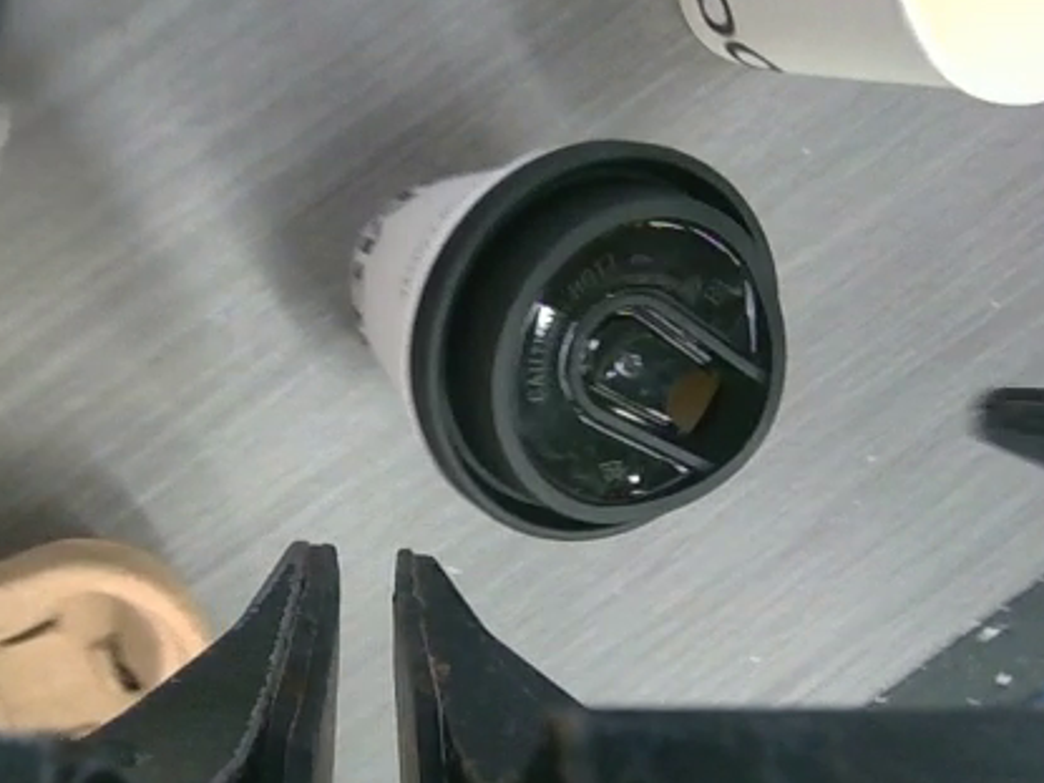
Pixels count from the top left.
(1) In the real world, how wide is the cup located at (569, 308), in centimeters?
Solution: 8.4 centimeters
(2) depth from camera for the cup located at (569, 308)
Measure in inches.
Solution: 7.8 inches
